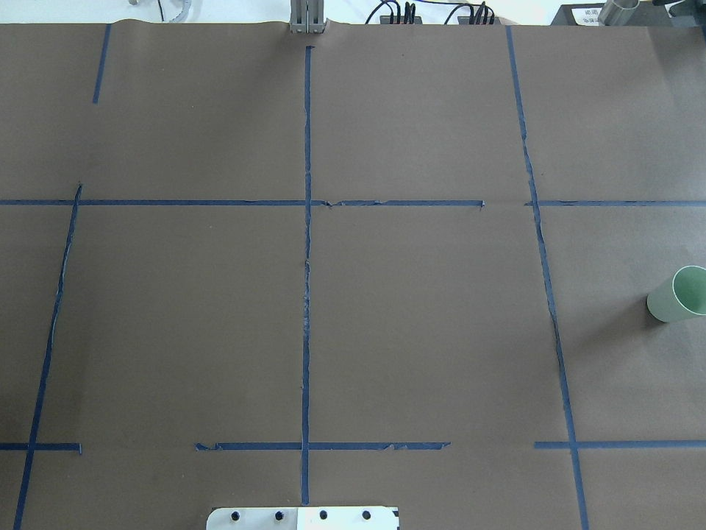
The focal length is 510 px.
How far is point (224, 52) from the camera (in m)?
1.02
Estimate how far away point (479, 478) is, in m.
0.74
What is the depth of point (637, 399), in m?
0.79
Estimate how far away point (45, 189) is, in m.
0.90
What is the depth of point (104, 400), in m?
0.77
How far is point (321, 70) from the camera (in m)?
0.99
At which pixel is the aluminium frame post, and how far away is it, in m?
(306, 16), 0.992 m
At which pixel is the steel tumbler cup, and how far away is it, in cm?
(612, 14), 107.8 cm
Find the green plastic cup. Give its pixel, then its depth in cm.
(692, 291), 80.6 cm
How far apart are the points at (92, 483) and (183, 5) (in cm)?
101.9
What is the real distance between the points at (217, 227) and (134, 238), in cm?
13.9
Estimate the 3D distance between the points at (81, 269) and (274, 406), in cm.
39.5
